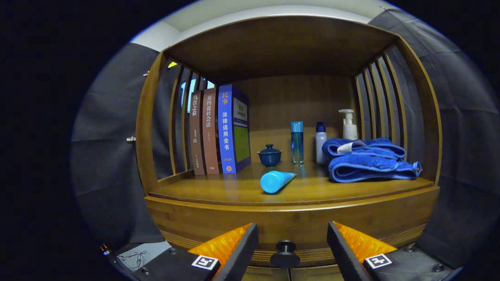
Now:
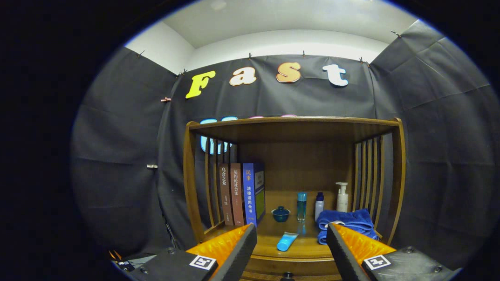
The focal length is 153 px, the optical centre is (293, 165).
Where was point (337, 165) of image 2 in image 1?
[336, 98]
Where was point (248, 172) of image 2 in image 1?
[225, 95]
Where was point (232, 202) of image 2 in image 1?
[203, 139]
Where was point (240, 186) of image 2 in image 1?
[214, 114]
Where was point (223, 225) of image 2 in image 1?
[191, 174]
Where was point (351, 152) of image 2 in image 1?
[351, 86]
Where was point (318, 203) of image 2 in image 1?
[319, 135]
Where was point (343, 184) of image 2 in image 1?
[349, 112]
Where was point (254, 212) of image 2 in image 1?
[231, 149]
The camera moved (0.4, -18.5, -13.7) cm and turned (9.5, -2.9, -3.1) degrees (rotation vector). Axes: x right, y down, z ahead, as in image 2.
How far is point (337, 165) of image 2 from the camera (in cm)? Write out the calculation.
In image 1: (336, 98)
Lens distortion: too large to triangulate
Depth by eye ≈ 65.7 cm
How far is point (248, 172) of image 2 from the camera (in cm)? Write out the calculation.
In image 1: (225, 95)
Lens distortion: too large to triangulate
Depth by eye ≈ 50.3 cm
